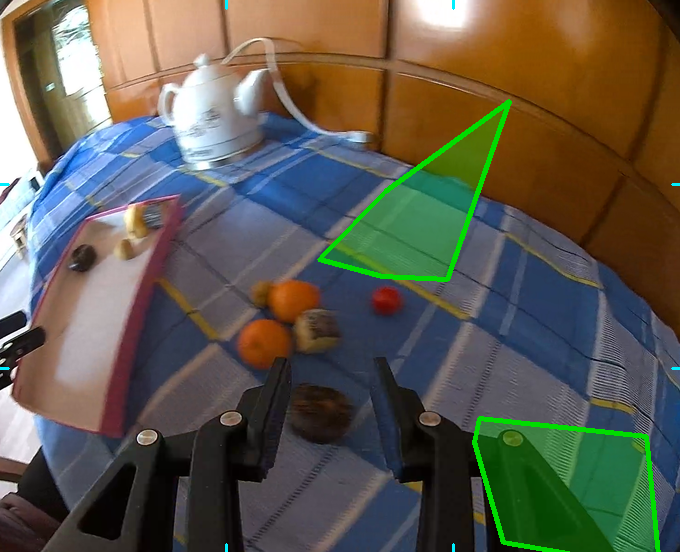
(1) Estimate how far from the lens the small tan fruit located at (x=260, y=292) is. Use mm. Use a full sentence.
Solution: Measured from the camera, the small tan fruit located at (x=260, y=292) is 245 mm away.
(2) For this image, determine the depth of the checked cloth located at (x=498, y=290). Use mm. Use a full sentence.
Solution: The depth of the checked cloth located at (x=498, y=290) is 275 mm.
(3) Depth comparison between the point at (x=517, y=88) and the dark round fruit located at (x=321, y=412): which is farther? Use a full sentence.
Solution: Comparing the point at (x=517, y=88) with the dark round fruit located at (x=321, y=412), the object at greater depth is the point at (x=517, y=88).
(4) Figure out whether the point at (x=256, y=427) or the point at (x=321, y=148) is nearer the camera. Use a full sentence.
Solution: When the point at (x=321, y=148) and the point at (x=256, y=427) are compared by distance to the camera, the closer is the point at (x=256, y=427).
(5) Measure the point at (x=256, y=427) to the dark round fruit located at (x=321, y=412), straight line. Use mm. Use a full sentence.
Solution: The direct distance between the point at (x=256, y=427) and the dark round fruit located at (x=321, y=412) works out to 116 mm.
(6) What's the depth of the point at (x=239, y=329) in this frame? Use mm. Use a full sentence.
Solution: The camera sees the point at (x=239, y=329) at a depth of 240 mm.
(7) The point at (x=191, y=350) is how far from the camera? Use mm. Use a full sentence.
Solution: From the lens, the point at (x=191, y=350) is about 219 mm away.
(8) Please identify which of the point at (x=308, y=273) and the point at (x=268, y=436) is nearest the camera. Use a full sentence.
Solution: Of the point at (x=308, y=273) and the point at (x=268, y=436), the camera is closer to the point at (x=268, y=436).
